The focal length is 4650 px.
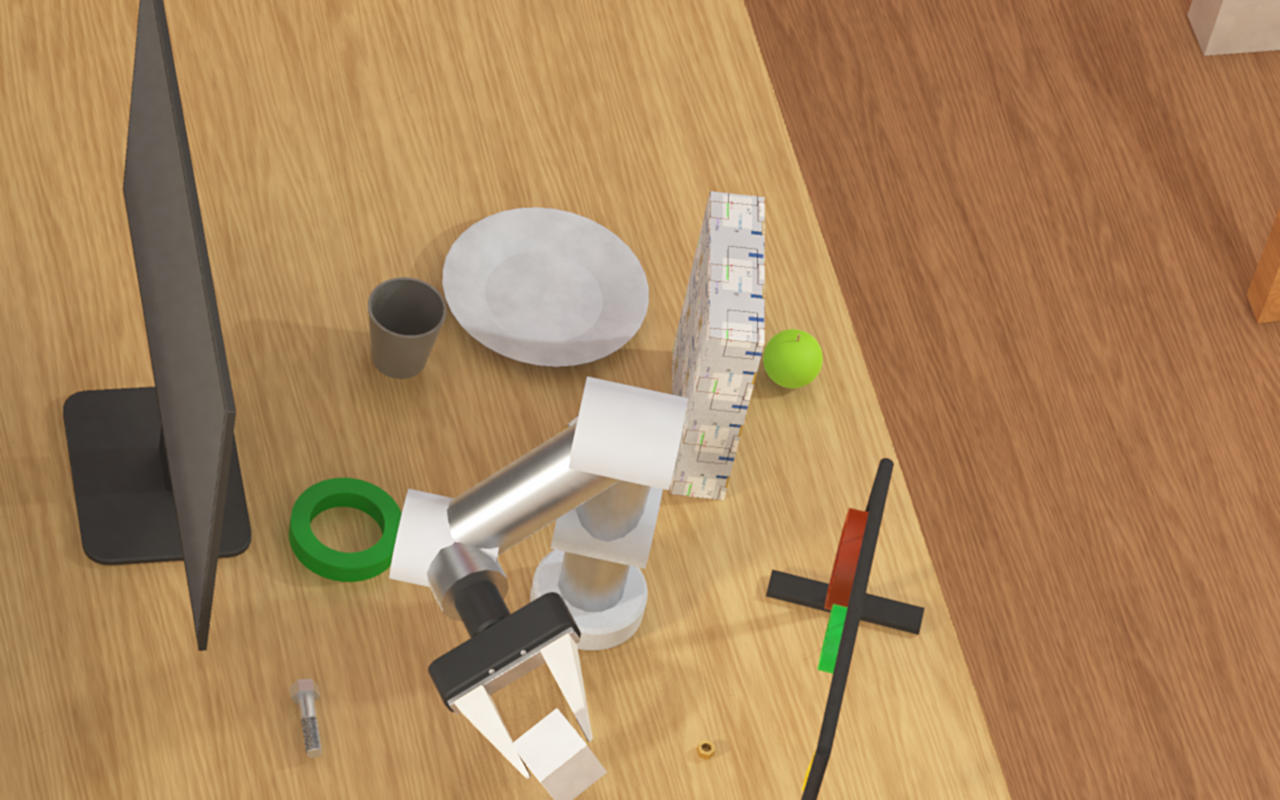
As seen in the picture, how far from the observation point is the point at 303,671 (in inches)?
180.38

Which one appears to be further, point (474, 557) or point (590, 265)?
point (590, 265)

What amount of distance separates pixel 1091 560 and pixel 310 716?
1.452m

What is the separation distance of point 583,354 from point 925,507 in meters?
0.938

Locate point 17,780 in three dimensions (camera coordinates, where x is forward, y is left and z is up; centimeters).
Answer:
(445.2, 59.5, -36.4)

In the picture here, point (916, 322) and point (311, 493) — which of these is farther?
point (916, 322)

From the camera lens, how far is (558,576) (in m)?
4.657

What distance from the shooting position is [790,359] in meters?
4.861

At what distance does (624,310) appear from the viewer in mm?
4921

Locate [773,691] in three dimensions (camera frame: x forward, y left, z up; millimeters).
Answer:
(4649, -133, -291)

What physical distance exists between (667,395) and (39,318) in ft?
2.765

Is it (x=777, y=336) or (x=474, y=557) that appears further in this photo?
(x=777, y=336)

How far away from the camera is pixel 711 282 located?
15.219 feet

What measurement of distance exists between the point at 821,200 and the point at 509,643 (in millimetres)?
1814

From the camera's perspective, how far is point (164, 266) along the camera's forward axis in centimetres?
452.1

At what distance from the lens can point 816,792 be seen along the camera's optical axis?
171.80 inches

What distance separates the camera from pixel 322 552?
4647 mm

